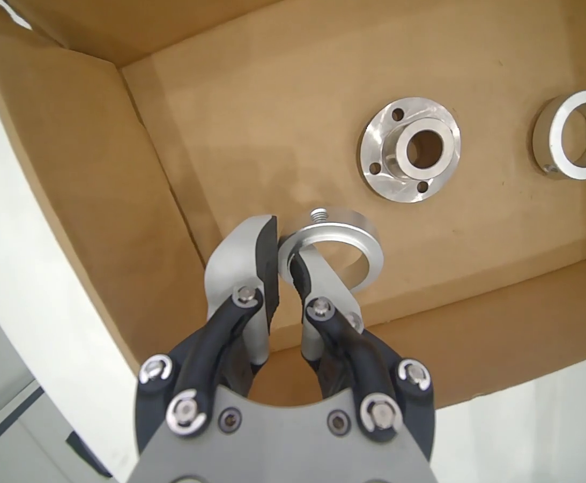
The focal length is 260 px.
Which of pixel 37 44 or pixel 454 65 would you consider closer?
pixel 37 44

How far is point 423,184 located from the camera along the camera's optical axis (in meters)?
0.15

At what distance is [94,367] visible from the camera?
0.618 ft

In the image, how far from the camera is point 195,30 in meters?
0.13

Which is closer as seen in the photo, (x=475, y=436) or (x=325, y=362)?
(x=325, y=362)

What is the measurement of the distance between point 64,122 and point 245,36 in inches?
3.94

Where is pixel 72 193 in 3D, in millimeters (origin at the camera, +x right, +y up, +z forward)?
(-89, 20, 97)

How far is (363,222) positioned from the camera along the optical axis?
11.4cm

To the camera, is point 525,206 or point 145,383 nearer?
point 145,383

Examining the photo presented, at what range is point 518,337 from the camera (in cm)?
13.8

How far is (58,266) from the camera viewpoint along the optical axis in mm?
166

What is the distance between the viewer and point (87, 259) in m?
0.10

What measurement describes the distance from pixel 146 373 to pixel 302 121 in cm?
13.8

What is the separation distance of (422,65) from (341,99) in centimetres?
4.8

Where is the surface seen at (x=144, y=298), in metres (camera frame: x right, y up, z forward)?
(-0.070, -0.027, 0.116)

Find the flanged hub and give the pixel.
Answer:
(409, 155)

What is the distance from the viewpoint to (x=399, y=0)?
0.430ft

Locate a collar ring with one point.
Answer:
[347, 234]

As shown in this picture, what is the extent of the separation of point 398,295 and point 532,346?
0.07m
